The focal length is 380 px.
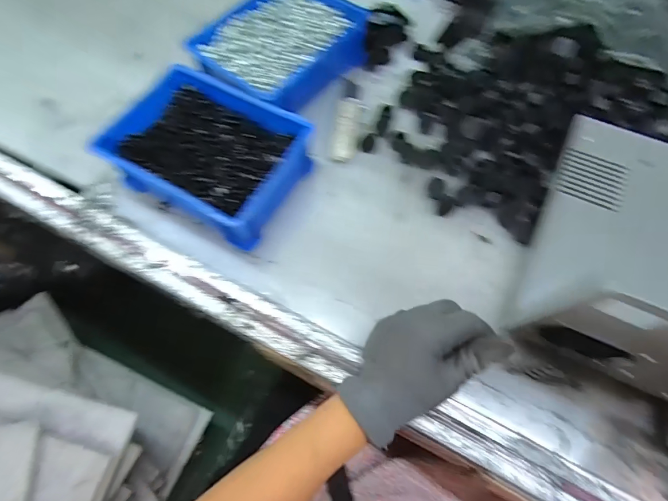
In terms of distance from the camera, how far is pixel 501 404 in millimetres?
335

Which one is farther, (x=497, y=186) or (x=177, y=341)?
(x=177, y=341)

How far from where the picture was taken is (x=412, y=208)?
1.415 feet

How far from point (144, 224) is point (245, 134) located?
15.2 cm

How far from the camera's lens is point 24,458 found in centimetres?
75.3

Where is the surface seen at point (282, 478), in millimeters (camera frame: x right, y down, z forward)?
(-38, 170, 277)

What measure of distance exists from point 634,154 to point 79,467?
97.1cm

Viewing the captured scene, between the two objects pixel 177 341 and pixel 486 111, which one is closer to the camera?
pixel 486 111

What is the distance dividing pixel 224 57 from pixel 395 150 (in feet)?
0.765

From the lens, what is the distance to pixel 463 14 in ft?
1.750

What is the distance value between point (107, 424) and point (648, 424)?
2.779 ft

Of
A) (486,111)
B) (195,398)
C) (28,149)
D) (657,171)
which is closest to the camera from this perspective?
(657,171)

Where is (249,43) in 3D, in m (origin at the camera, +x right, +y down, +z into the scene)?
(-0.102, -0.250, 0.465)

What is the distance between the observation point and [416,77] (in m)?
0.503

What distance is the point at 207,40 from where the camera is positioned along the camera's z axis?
1.543 feet

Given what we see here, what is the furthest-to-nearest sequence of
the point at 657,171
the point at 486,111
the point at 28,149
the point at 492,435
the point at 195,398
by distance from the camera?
the point at 195,398 > the point at 28,149 > the point at 486,111 > the point at 657,171 > the point at 492,435

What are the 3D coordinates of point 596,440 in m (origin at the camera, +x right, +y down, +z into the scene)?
(0.231, 0.167, 0.321)

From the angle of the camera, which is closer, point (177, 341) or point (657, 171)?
point (657, 171)

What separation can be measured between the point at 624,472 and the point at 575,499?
47 millimetres

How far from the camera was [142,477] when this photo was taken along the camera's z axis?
78.8cm

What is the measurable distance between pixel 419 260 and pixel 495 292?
0.084 metres

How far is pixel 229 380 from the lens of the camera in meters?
1.083

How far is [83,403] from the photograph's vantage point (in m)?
0.748
